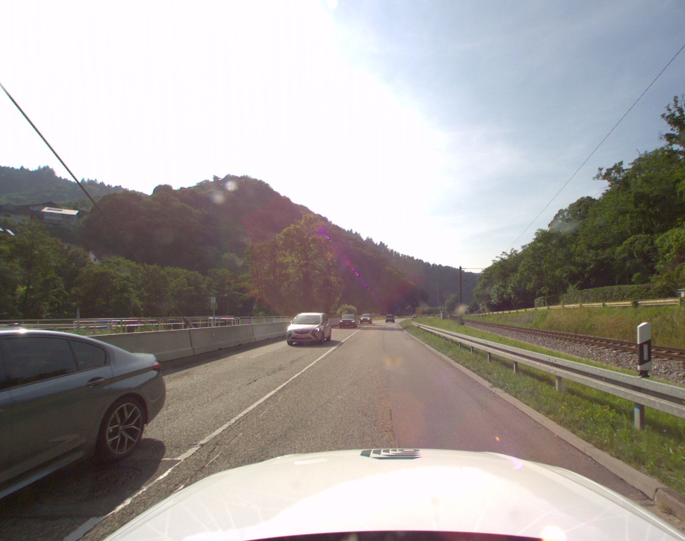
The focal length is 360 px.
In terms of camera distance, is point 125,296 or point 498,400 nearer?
point 498,400

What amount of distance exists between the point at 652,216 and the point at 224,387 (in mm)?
47334

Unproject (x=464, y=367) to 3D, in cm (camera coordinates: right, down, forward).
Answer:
(326, 254, 908)

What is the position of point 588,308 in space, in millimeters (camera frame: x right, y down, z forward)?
(17238, 2520, 23336)

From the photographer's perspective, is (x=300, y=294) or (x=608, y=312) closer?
(x=608, y=312)

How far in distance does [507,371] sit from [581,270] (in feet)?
155

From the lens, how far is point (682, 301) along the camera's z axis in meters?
14.4

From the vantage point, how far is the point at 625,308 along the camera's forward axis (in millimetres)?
20315

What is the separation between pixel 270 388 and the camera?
7.64m

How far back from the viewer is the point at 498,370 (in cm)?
800

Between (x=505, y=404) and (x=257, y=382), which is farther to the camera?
(x=257, y=382)

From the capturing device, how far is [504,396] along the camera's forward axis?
598 cm

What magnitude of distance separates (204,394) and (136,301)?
287 ft

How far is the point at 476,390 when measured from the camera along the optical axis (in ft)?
21.7

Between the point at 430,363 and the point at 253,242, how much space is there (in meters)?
52.1

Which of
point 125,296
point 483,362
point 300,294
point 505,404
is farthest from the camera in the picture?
point 125,296

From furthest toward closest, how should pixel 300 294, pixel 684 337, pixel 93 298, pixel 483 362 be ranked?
1. pixel 93 298
2. pixel 300 294
3. pixel 684 337
4. pixel 483 362

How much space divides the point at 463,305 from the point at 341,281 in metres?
28.8

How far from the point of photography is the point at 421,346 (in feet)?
53.4

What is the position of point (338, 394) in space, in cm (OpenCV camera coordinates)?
(-6, 236, 677)

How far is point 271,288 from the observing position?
5302 cm

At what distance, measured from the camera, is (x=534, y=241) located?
149 feet

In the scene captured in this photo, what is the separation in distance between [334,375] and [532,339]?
50.9 ft
